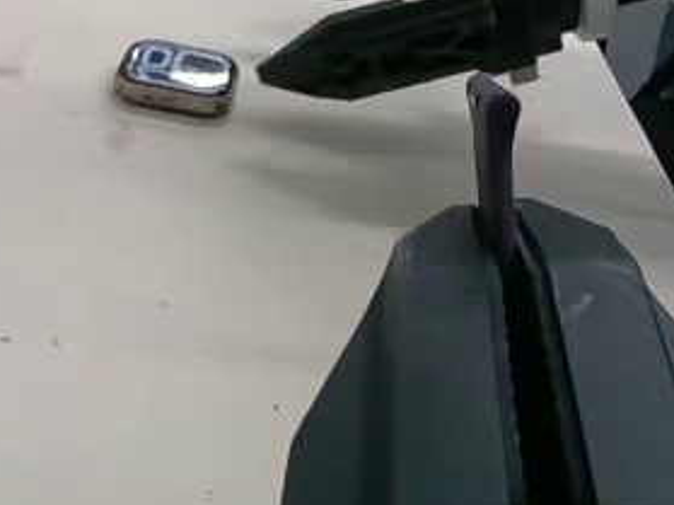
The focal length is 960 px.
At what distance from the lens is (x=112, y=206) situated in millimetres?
284

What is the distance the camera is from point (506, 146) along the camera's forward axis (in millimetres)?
84

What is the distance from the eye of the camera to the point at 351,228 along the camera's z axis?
29.6 cm

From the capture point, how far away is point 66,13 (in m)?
0.372

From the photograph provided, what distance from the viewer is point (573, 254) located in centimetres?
7.9

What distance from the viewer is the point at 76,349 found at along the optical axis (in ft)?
0.782

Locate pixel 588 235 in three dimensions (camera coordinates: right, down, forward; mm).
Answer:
(22, -1, 83)

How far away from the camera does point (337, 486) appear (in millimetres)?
66

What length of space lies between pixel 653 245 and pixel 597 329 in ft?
0.875

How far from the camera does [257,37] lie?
0.385m

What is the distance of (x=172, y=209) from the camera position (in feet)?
0.945

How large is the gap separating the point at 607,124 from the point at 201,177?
7.16 inches

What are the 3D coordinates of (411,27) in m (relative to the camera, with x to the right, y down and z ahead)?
(0.023, -0.070, 0.292)

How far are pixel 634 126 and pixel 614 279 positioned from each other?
0.340 m

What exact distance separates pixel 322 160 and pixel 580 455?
263mm

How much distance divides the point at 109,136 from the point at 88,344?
0.094 metres

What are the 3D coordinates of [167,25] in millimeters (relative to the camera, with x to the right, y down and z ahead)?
(-67, -90, 380)
